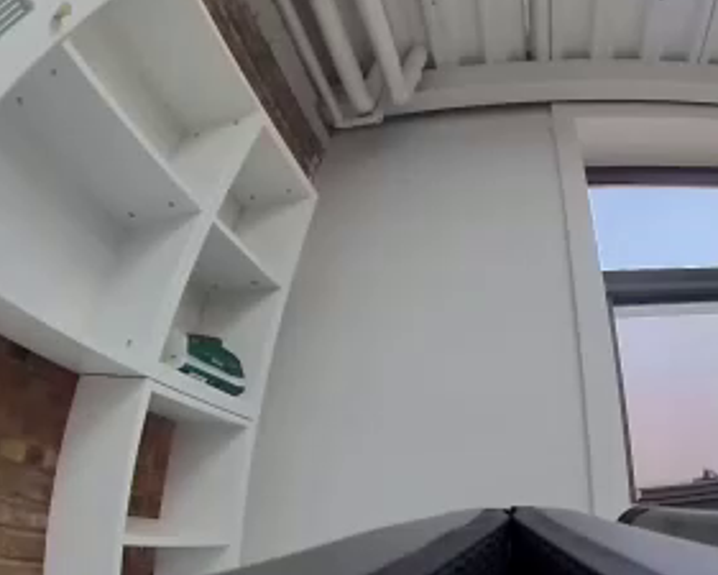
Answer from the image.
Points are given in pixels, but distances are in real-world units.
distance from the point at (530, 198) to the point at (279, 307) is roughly 0.96 meters
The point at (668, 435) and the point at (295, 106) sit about 2.08 meters from each other.
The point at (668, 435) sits 1.03 meters from the camera.
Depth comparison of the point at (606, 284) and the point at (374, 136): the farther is the point at (374, 136).
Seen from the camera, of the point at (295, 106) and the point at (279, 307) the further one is the point at (295, 106).
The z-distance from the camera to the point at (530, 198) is 1.33 meters.
